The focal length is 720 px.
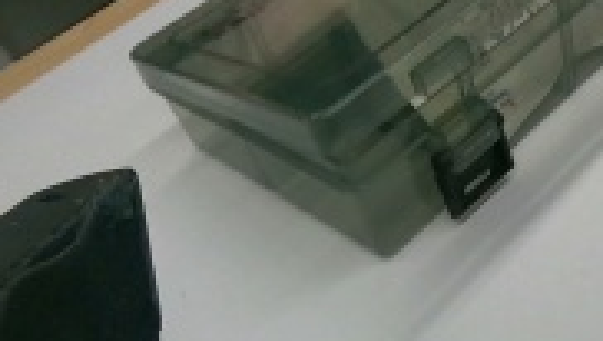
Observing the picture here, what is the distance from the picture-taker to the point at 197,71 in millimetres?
307

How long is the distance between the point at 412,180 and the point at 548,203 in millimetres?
44

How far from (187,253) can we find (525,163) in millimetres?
123

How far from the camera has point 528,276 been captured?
0.648 ft

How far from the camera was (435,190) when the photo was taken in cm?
22.3

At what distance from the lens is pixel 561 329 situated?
17.9 centimetres

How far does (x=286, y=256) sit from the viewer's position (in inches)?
9.62

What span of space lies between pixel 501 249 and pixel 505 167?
0.030 meters

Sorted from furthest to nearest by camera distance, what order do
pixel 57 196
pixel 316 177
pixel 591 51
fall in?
1. pixel 591 51
2. pixel 316 177
3. pixel 57 196

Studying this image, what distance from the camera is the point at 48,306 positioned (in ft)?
0.257

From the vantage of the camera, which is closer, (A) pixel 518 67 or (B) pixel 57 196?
(B) pixel 57 196

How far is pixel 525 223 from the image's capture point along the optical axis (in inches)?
8.41

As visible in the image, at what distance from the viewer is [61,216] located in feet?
0.282

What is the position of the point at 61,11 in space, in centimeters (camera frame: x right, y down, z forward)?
(-52.2, -35.2, 177.6)

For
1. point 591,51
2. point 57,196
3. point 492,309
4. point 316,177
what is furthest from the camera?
point 591,51

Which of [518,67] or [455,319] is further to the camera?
[518,67]

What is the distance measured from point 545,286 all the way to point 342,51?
11.6 cm

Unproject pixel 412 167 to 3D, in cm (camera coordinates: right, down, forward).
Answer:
(3.3, -0.1, 21.2)

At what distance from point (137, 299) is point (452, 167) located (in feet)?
0.444

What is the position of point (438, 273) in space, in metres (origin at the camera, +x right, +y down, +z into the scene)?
(0.042, 0.031, 0.212)

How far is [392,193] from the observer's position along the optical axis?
0.699 feet

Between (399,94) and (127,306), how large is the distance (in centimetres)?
12.7
